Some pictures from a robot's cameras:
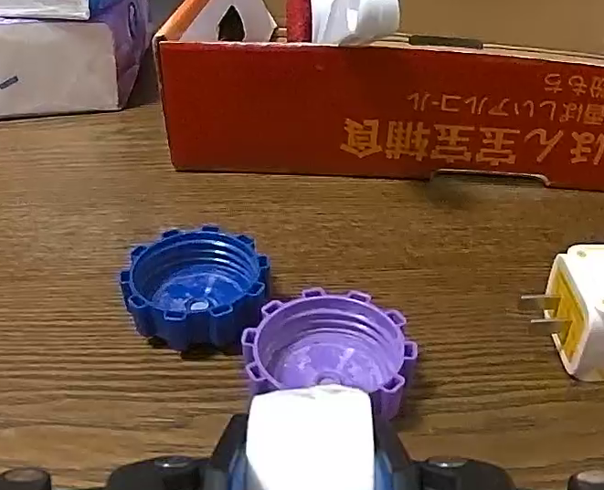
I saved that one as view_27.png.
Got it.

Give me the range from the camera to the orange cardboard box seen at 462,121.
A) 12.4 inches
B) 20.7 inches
A) 12.4 inches
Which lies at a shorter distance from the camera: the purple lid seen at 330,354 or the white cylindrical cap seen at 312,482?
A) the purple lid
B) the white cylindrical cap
B) the white cylindrical cap
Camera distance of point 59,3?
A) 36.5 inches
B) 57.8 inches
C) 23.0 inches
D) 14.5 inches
D) 14.5 inches
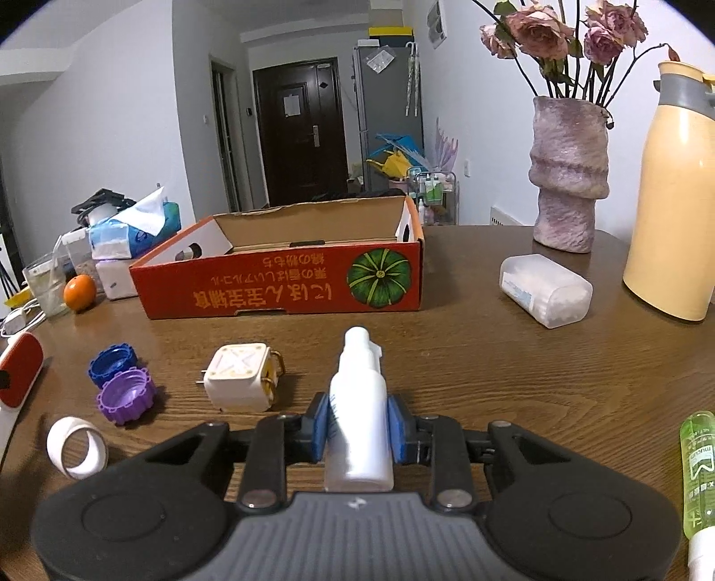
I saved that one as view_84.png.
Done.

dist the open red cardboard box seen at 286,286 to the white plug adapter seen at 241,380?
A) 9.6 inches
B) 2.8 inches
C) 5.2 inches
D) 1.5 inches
C) 5.2 inches
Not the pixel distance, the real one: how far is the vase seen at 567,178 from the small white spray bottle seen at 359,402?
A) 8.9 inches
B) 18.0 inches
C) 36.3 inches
B) 18.0 inches
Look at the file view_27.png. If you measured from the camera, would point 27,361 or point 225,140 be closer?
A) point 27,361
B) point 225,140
A) point 27,361
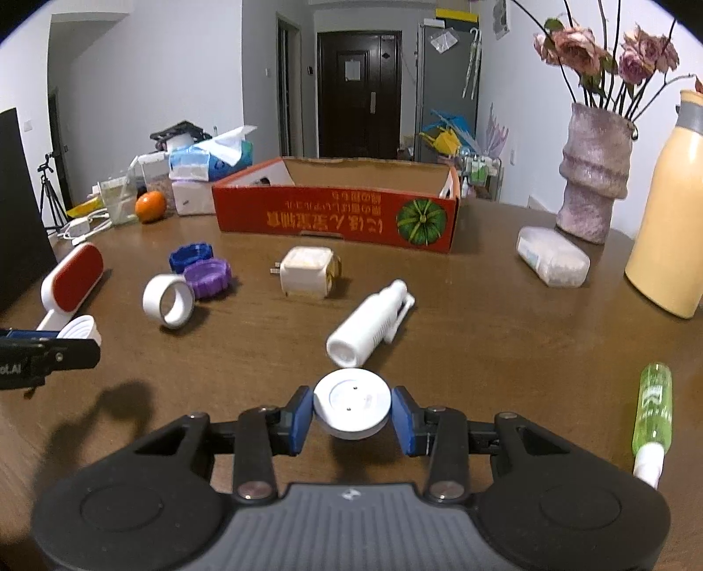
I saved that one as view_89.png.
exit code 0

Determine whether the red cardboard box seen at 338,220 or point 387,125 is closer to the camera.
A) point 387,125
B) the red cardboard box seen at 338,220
B) the red cardboard box seen at 338,220
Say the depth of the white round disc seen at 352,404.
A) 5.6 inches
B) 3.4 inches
A) 5.6 inches
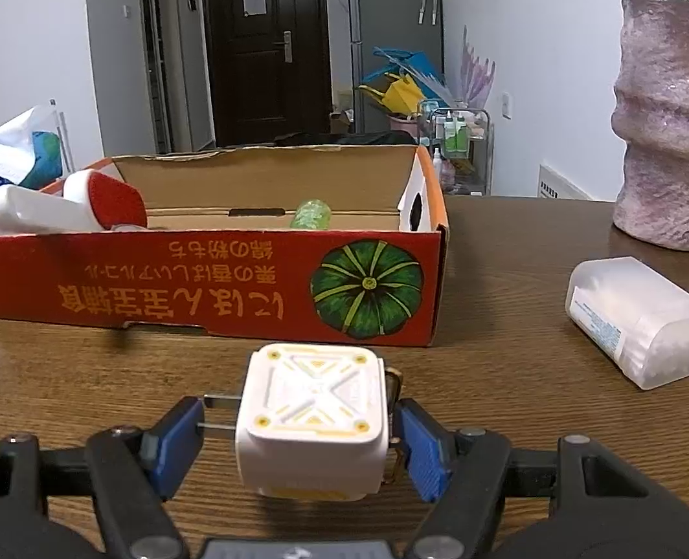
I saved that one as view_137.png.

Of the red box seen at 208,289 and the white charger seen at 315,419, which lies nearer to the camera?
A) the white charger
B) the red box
A) the white charger
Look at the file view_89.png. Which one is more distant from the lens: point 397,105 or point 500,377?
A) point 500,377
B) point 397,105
B) point 397,105
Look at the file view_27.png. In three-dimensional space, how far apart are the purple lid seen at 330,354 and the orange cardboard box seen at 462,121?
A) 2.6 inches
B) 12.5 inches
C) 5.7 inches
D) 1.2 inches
C) 5.7 inches
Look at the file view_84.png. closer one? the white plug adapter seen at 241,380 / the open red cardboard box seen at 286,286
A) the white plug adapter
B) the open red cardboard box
A) the white plug adapter
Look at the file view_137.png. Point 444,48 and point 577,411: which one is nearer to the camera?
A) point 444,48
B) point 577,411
B) point 577,411
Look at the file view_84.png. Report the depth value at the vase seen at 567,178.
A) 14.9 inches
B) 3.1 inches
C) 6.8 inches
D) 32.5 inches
A) 14.9 inches
